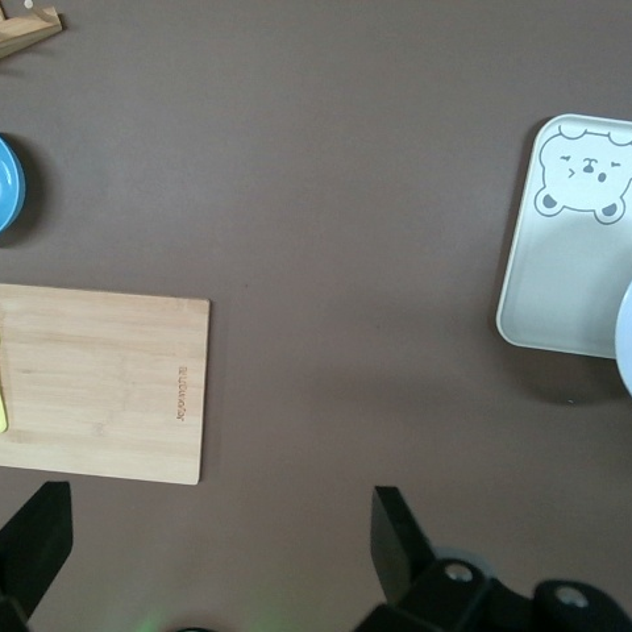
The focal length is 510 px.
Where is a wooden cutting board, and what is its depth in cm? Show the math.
Pixel: (102, 369)
Edge pixels: (63, 471), (77, 290)
Size in the image = sqrt((77 - 63)^2 + (471 - 290)^2) = 182 px
True size ≈ 23.7 cm
Distance from the camera = focal length * true size / size in the image = 510 * 23.7 / 182 = 66.4 cm
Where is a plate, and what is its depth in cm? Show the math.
Pixel: (594, 217)
Edge pixels: (567, 352), (617, 120)
Size in the image = sqrt((617 - 567)^2 + (352 - 120)^2) = 237 px
True size ≈ 26.9 cm
Distance from the camera = focal length * true size / size in the image = 510 * 26.9 / 237 = 57.9 cm
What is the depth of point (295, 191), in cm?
59.7
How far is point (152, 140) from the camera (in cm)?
59.2
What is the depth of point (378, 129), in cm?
58.1
